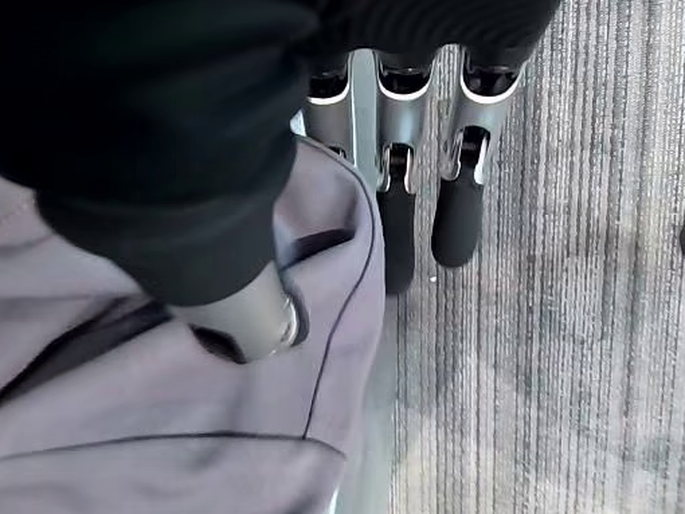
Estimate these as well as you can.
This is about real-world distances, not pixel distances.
Can you measure the point at 266,278 to the point at 175,309? Roughly is fine.
=> around 2 cm
Can you measure the point at 132,439 to the point at 505,22? Roughly is fine.
=> around 11 cm
Can you measure the point at 222,185 to the point at 8,460? Roughly is fine.
=> around 9 cm
From the camera's viewpoint, is the point at 645,267 closer in than the point at 505,22?
=> no
What is the depth value of the point at 222,185? Roughly is fine.
=> around 6 cm
Which sits closer to the camera, the point at 175,309 or the point at 132,439, in this frame?
=> the point at 175,309
Range to the point at 266,278? Roughly is fine.
=> around 9 cm
What's the distance from my viewpoint to the point at 8,460? Roughly is fine.
=> around 10 cm
